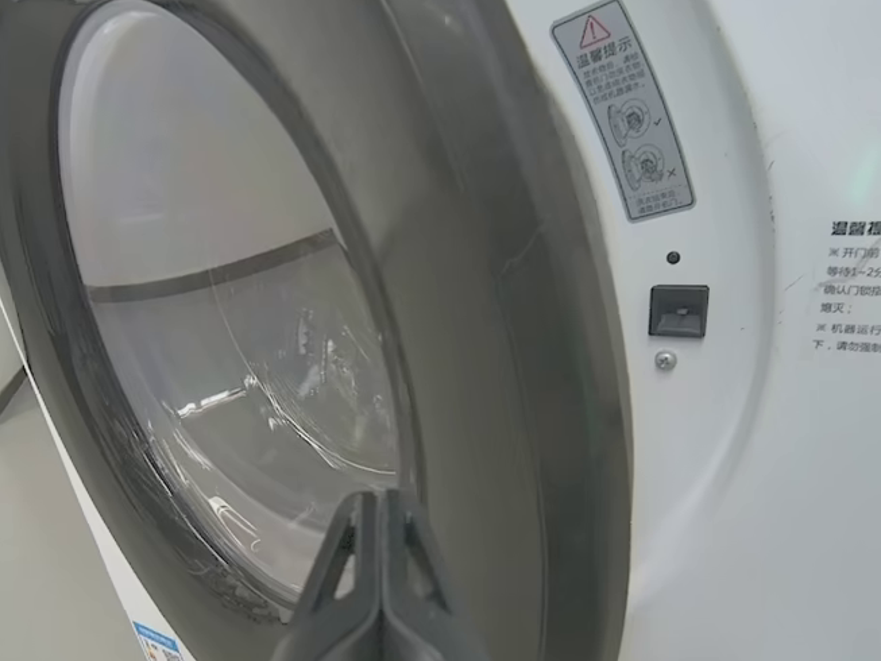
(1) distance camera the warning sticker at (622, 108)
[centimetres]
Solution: 24.0
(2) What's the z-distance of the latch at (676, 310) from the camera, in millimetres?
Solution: 259
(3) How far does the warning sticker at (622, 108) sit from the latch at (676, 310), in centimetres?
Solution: 8.0
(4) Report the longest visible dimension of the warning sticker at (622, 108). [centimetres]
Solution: 7.9
